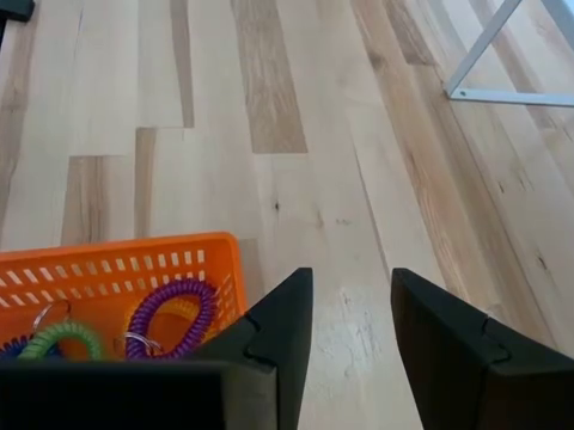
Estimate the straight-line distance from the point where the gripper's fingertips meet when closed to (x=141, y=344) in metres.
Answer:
0.157

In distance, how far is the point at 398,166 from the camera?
1.117ft

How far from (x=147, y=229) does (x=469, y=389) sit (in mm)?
247

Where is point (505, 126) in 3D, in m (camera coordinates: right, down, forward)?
(0.231, -0.094, 0.393)

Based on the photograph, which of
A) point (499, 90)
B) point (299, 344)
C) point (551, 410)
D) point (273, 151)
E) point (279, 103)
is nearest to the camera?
point (551, 410)

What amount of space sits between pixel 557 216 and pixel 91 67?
434mm

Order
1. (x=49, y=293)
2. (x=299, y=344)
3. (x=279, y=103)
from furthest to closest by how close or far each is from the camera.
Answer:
(x=279, y=103)
(x=49, y=293)
(x=299, y=344)

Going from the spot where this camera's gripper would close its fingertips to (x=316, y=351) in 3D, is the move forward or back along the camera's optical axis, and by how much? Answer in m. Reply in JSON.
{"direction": "forward", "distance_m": 0.146}

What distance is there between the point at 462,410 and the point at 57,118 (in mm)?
328

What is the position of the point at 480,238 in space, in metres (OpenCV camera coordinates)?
(0.165, 0.020, 0.320)

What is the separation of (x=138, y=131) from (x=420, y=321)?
0.283 metres

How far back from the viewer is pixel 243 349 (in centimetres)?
6.3

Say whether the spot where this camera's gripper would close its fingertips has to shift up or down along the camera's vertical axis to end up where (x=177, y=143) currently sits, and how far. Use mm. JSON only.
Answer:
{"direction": "up", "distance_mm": 74}

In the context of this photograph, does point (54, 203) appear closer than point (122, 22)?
Yes

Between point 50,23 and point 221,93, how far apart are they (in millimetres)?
155

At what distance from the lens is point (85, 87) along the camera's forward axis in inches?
12.59

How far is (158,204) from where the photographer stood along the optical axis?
0.283 meters

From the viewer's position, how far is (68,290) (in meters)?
0.225

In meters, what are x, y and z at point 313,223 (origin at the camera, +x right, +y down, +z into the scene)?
(0.021, 0.007, 0.298)

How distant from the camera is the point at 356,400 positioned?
0.244 metres

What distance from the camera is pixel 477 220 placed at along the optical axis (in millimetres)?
328

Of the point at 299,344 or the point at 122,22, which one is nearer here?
the point at 299,344

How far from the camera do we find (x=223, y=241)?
0.217 m

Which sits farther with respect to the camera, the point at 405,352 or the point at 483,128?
the point at 483,128

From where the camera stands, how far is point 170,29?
36.8cm

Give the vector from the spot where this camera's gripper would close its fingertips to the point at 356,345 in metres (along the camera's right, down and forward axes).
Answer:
(0.029, 0.070, 0.152)

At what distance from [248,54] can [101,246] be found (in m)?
0.244
